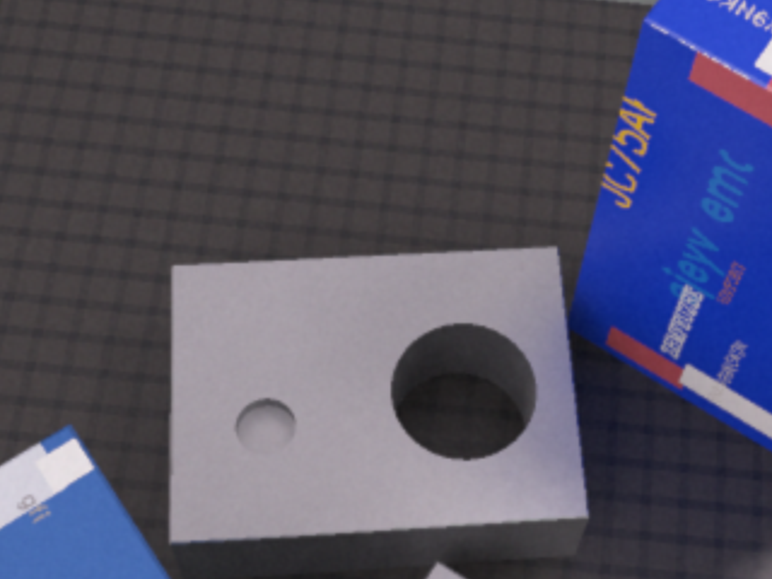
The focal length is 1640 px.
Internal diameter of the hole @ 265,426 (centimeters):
1.8 centimetres
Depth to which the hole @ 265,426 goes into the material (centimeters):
0.6 centimetres
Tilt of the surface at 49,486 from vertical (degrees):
90 degrees
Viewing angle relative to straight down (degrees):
25 degrees
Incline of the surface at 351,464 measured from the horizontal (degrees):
0 degrees
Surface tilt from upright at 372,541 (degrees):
1 degree
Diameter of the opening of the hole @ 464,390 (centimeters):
4.5 centimetres
